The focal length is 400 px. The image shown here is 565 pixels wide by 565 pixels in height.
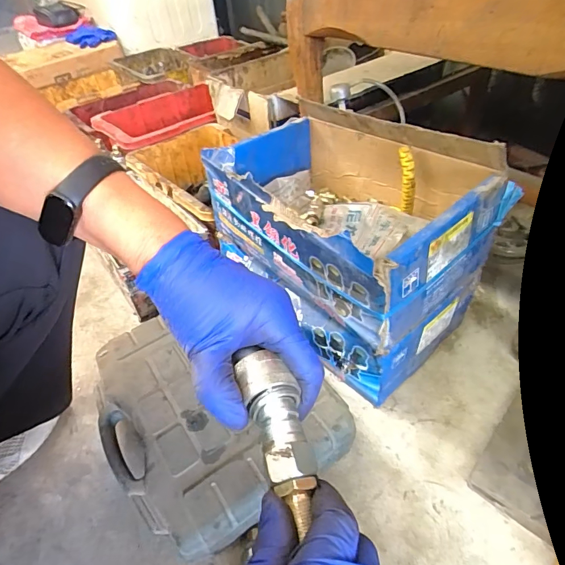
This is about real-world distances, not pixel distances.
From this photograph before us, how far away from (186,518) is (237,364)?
24.3 centimetres

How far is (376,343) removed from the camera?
0.448 metres

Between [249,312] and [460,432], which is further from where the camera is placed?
[460,432]

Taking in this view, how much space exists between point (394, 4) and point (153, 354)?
0.524 meters

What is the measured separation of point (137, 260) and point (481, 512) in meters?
0.454

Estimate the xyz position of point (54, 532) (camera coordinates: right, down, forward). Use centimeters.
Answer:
(-26.4, 29.0, 46.6)

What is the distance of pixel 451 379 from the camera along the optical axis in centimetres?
57.1

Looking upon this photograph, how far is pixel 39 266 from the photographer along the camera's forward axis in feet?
1.002

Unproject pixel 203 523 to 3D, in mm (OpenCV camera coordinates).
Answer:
(-78, 237, 396)

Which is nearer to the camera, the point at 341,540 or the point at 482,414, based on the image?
the point at 341,540

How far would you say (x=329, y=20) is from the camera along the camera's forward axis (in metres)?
0.534

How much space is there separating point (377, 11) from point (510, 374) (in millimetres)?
508

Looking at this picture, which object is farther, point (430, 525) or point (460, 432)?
point (460, 432)

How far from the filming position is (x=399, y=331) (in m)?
0.447

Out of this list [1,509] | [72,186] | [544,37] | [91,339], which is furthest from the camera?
[91,339]

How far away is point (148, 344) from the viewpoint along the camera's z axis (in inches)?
22.34

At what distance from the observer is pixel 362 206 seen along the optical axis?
54.4 cm

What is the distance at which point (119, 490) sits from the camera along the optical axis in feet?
1.624

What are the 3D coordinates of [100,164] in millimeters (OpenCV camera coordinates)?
(-117, -76, 259)

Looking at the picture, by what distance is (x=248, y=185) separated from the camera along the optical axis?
1.579 ft

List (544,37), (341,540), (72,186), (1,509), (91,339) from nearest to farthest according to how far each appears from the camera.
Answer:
(341,540), (72,186), (544,37), (1,509), (91,339)

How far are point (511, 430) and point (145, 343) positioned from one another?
491 mm

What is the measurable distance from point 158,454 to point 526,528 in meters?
0.407
